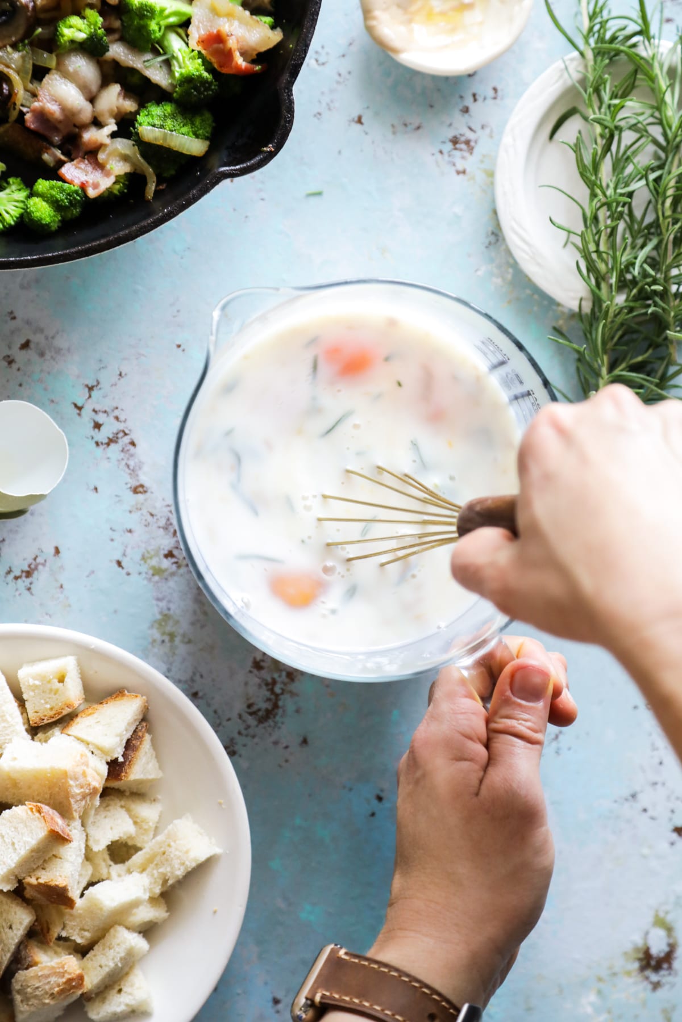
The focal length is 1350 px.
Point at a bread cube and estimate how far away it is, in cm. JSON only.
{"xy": [173, 854], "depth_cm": 56.1}
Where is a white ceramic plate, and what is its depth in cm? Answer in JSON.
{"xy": [534, 180], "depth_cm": 61.4}
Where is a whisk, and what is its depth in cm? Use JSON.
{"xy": [425, 516], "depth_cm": 57.5}
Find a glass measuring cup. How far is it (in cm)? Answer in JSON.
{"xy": [318, 301], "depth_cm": 56.7}
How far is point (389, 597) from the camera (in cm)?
57.3
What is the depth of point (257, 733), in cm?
60.7
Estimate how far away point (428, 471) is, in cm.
57.0
